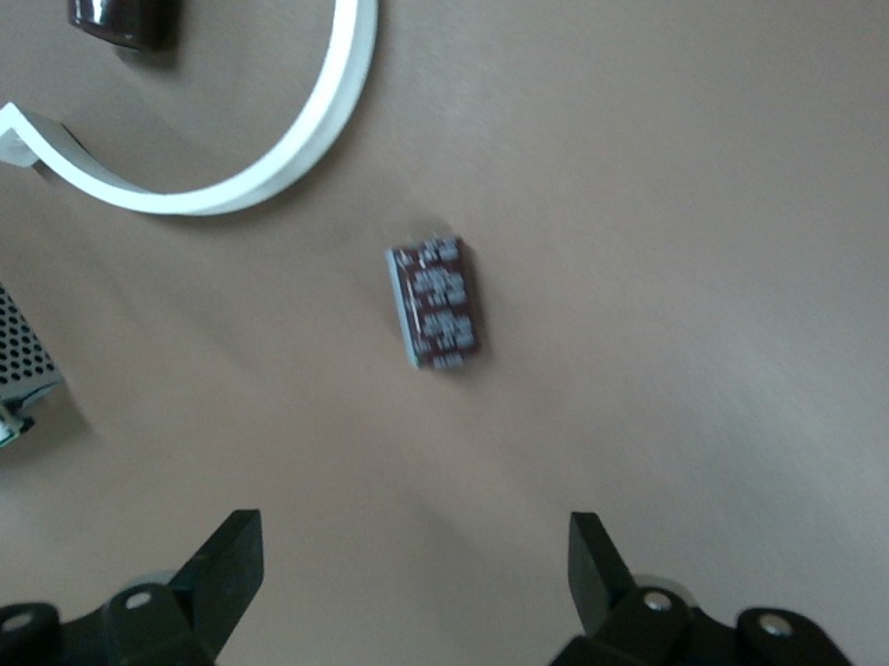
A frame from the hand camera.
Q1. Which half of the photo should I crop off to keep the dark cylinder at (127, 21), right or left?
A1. right

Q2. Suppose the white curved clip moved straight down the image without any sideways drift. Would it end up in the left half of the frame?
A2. yes

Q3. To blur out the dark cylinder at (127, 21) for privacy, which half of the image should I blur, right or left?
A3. left

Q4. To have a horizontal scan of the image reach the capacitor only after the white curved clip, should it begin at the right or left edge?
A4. left

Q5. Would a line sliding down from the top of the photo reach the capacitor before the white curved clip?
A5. no

